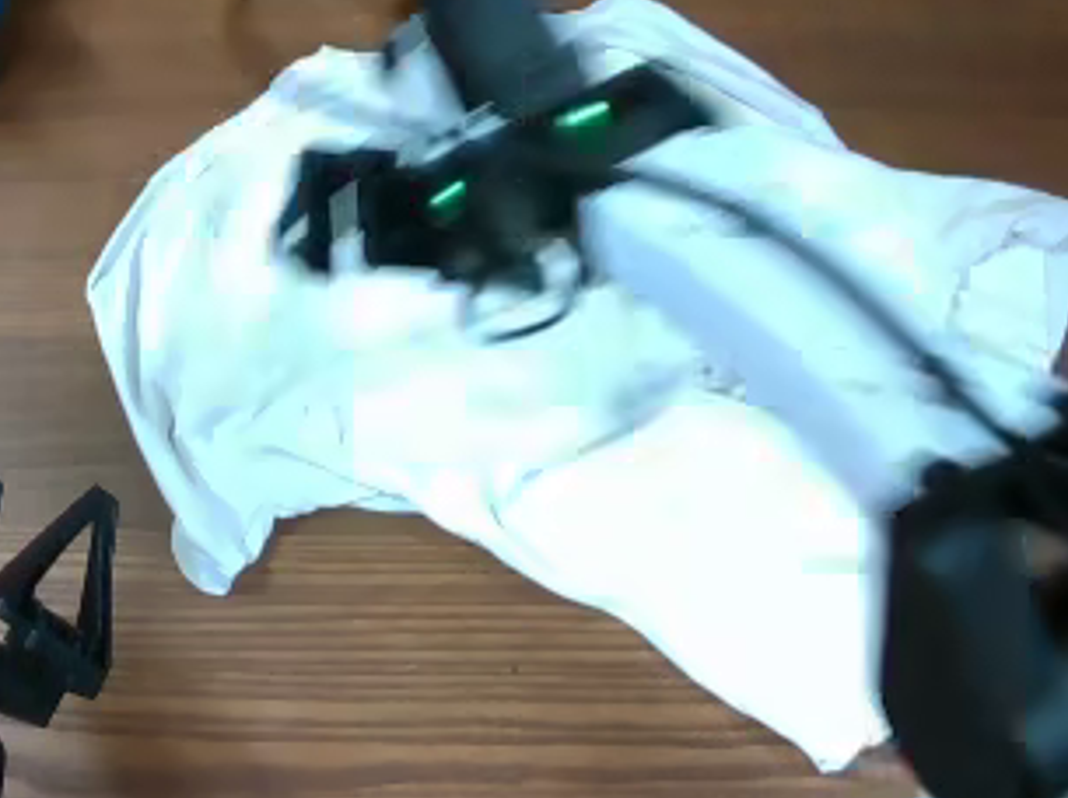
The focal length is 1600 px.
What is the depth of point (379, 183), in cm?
76.7
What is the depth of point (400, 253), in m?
0.769
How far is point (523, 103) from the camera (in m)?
0.665
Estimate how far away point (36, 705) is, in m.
0.684
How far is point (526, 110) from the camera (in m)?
0.666
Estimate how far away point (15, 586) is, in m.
0.657
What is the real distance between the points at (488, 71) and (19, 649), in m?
0.308
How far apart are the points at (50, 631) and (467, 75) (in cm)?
29.5
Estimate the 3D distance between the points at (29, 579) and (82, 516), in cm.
4.2
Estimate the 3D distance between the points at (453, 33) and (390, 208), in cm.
11.3
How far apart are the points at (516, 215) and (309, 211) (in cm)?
17.3
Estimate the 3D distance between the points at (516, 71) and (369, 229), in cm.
12.6
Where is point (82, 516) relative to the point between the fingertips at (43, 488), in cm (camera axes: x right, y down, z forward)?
2.6, 1.0, -4.7
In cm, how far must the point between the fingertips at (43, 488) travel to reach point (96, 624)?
8.3
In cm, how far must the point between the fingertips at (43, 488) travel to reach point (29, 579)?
8.5
